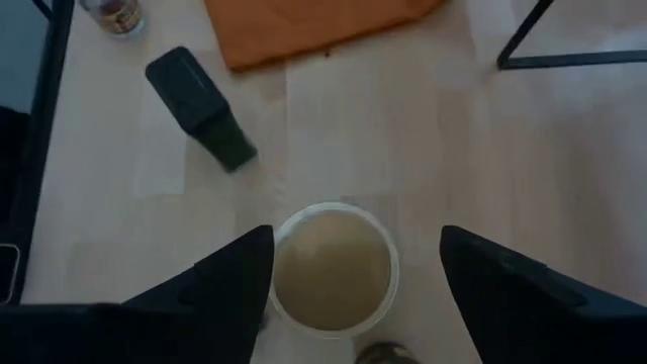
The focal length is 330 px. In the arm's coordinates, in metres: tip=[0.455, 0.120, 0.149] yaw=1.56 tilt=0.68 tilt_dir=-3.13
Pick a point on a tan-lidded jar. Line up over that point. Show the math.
Tan-lidded jar: at (336, 267)
Spot straight below the gripper: (352, 251)
Error right in the picture ~ -0.007 m
Error up in the picture ~ -0.007 m
Picture right, in the arm's axes = (cos(yaw), sin(yaw)) = (cos(1.56), sin(1.56)) = (0.011, 1.000)
Picture up, in the arm's axes = (-sin(yaw), cos(yaw)) = (-1.000, 0.011)
Move = error right * picture right + error up * picture up = -0.007 * (0.011, 1.000) + (-0.007) * (-1.000, 0.011) = (0.007, -0.007) m
New position = tip + move = (0.455, 0.120) + (0.007, -0.007) = (0.462, 0.113) m
Distance to move = sqrt(0.007**2 + (-0.007)**2) = 0.010 m
Lined up already (within 0.02 m)? 0.010 < 0.02, so yes
